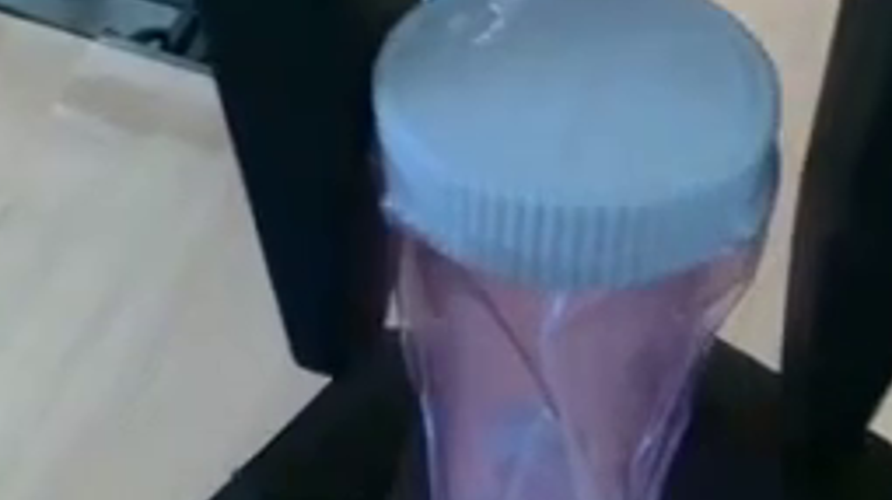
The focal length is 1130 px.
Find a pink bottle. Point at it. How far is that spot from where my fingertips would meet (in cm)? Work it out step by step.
Where the fingertips would meet: pixel (548, 376), depth ≈ 10.9 cm
Pink bottle: pixel (575, 85), depth ≈ 7.4 cm
Ahead = object depth - fingertip depth = 7.4 - 10.9 = -3.5 cm
Right of the fingertips ≈ -0.2 cm
Down from the fingertips ≈ -2.5 cm
Distance = sqrt(ahead^2 + right^2 + down^2) = sqrt((-3.5)^2 + (-0.2)^2 + (-2.5)^2) = 4.3 cm
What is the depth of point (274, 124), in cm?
7.8
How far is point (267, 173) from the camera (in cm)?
7.9
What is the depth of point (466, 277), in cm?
7.4
